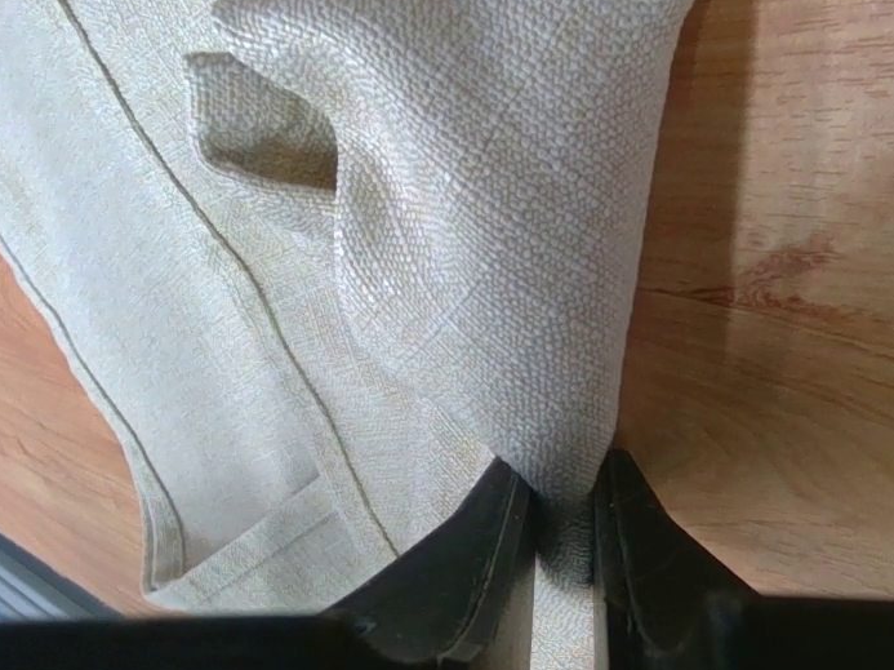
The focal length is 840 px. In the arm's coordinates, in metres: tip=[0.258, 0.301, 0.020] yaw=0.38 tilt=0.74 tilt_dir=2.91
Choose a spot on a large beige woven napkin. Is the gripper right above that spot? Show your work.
Large beige woven napkin: pixel (231, 253)
Where the gripper would land: (586, 450)
Error right in the picture ≈ -0.100 m
Error up in the picture ≈ 0.020 m
Picture right, in the arm's axes = (cos(yaw), sin(yaw)) = (cos(0.38), sin(0.38)) = (0.929, 0.371)
Picture up, in the arm's axes = (-sin(yaw), cos(yaw)) = (-0.371, 0.929)
Move = error right × picture right + error up × picture up = -0.100 × (0.929, 0.371) + 0.020 × (-0.371, 0.929) = (-0.100, -0.019) m
Goal = tip + move = (0.258, 0.301) + (-0.100, -0.019) = (0.158, 0.282) m
Distance to move = √((-0.100)² + (-0.019)²) = 0.102 m
Lined up (within 0.02 m)? 0.102 ≥ 0.02, so no
